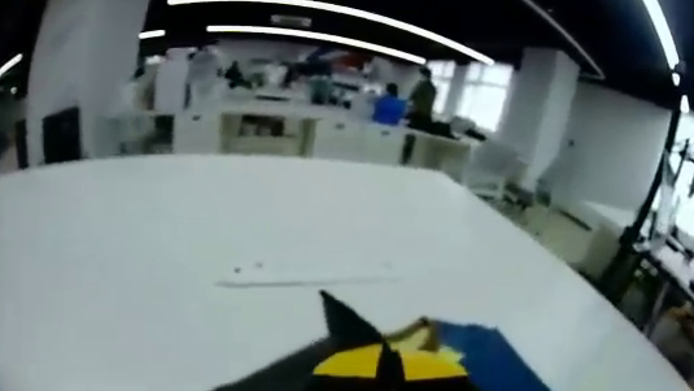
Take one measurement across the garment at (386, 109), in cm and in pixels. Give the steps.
True span ≈ 29.4 cm
Opposite edges: (373, 107), (404, 113)
Apparent span = √((404 − 373)² + (113 − 107)²) = 32 px
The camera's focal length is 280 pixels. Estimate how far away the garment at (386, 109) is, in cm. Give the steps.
Depth = focal length × true span ÷ apparent span = 280 × 29.4 ÷ 32 = 257.2 cm
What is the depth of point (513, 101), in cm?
393.0
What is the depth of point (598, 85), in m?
3.199
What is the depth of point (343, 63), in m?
5.231
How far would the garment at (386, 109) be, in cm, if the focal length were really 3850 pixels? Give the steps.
Depth = focal length × true span ÷ apparent span = 3850 × 29.4 ÷ 32 = 3537.2 cm
